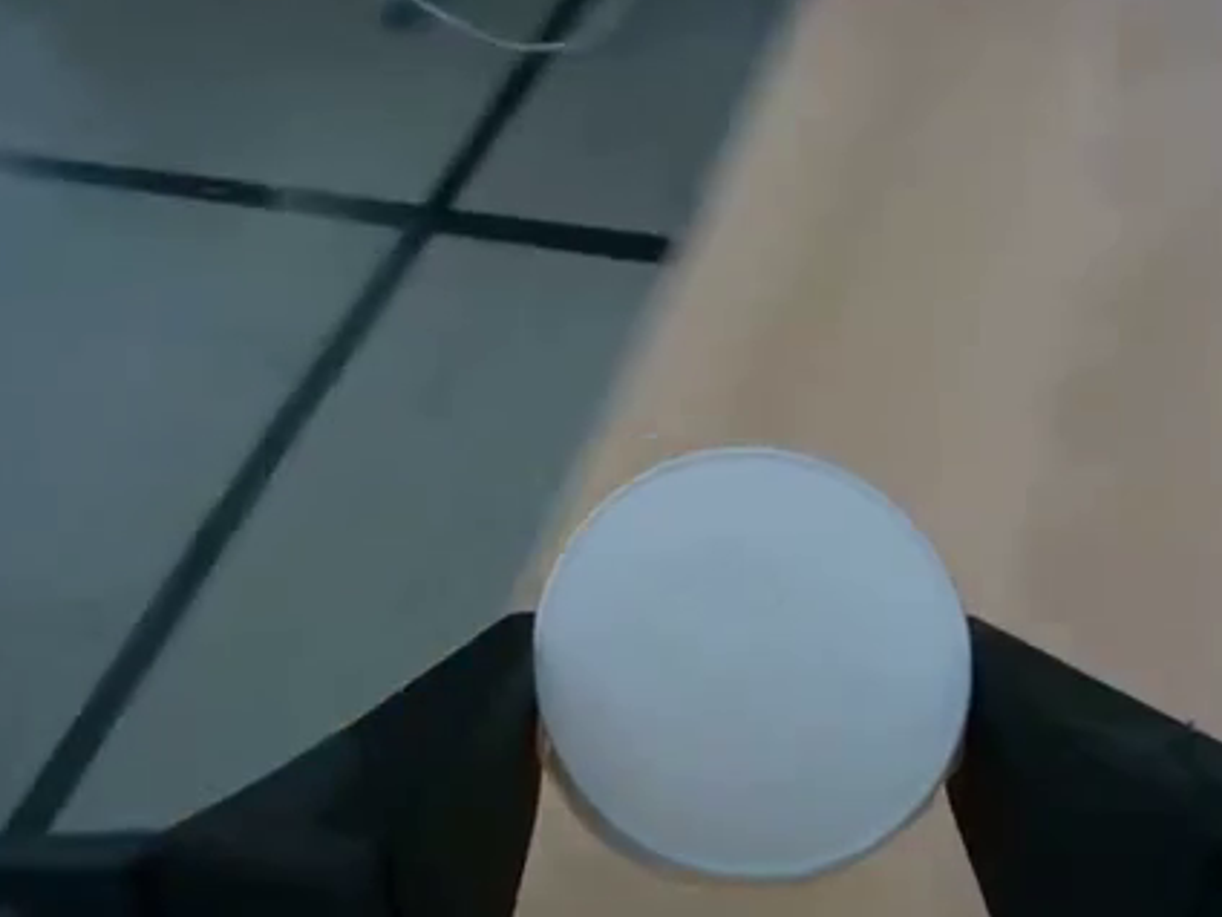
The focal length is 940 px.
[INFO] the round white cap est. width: 0.04 m.
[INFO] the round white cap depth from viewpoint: 0.09 m.
